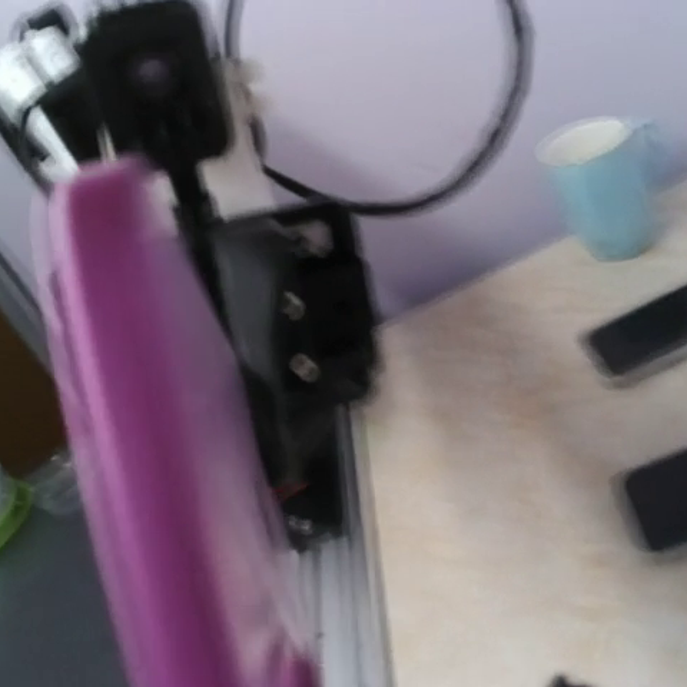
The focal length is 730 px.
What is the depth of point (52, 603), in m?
0.649
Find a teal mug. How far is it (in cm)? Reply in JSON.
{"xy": [598, 161], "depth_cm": 57.9}
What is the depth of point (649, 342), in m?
0.526
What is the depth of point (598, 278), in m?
0.644
